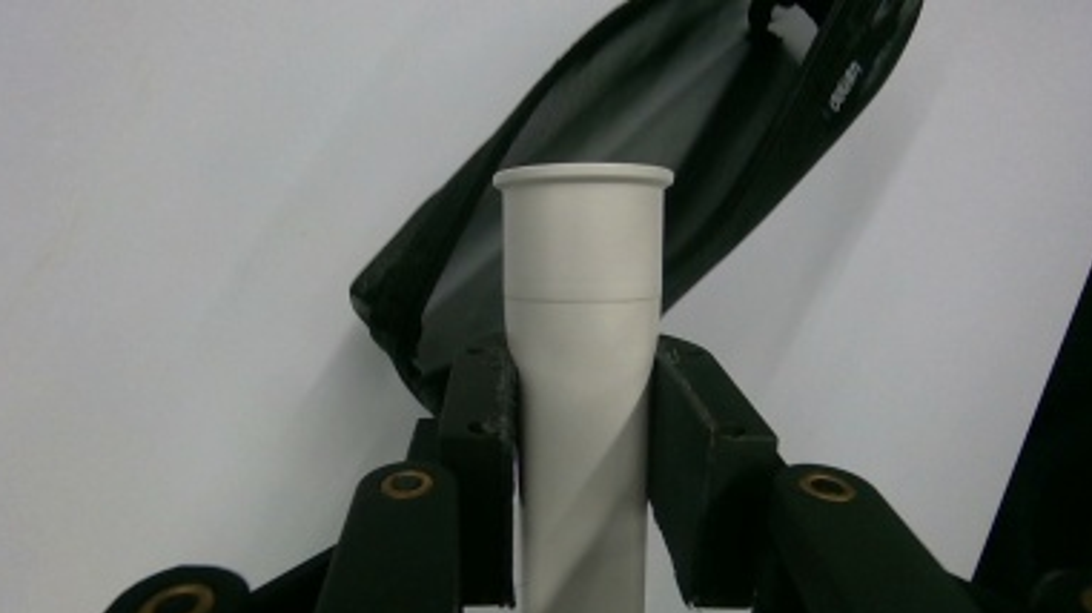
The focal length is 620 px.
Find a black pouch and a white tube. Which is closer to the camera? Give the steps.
Black pouch: at (712, 90), depth ≈ 25.1 cm
White tube: at (580, 207), depth ≈ 8.6 cm
Compare the depths: 8.6 < 25.1
Answer: white tube
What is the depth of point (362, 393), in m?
0.23
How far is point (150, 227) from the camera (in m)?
0.25
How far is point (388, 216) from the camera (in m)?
0.25
